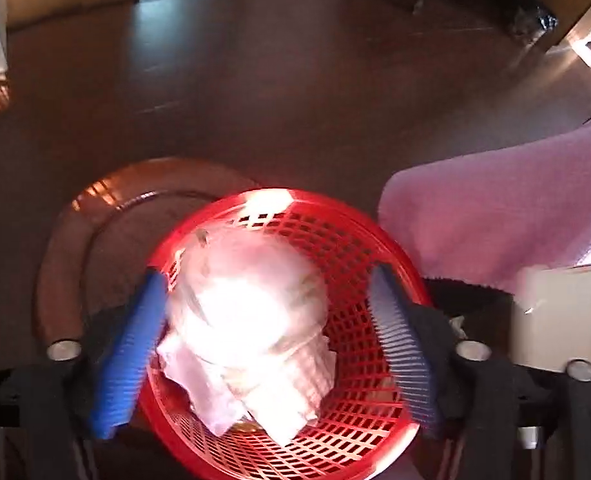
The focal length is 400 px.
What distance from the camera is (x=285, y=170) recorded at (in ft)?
3.24

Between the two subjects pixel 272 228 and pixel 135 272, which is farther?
pixel 135 272

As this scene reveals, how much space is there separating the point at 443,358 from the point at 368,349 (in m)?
0.25

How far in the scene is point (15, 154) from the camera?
0.74 meters

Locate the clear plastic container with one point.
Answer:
(249, 307)

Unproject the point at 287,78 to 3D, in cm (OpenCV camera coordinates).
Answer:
(-2.2, -48.6, 112.7)

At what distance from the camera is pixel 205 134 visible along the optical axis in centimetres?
95.5

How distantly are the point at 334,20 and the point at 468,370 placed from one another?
151.9cm

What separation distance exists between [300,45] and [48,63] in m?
0.81

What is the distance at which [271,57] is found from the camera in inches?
45.24

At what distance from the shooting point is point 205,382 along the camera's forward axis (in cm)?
27.4

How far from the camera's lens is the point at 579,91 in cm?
185.6

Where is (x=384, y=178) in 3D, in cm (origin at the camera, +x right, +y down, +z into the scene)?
(24.9, -16.6, 107.9)

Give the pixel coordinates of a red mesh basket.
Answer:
(333, 471)

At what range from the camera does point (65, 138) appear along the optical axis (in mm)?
809

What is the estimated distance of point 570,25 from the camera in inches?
66.20

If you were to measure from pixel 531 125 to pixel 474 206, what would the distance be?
157.6cm

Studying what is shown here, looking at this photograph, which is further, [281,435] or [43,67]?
[43,67]

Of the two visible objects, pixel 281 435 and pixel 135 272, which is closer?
pixel 281 435
